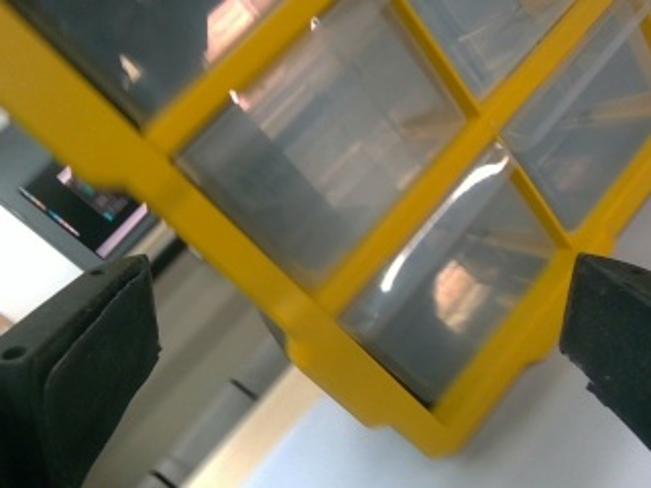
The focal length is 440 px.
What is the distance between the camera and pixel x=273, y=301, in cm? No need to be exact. 18 cm
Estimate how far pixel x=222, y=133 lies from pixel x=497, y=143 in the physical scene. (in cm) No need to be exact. 13 cm
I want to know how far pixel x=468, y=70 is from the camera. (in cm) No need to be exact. 21 cm
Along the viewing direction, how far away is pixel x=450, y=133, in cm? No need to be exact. 21 cm
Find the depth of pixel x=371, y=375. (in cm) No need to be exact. 20 cm
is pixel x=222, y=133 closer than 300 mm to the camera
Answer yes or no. Yes
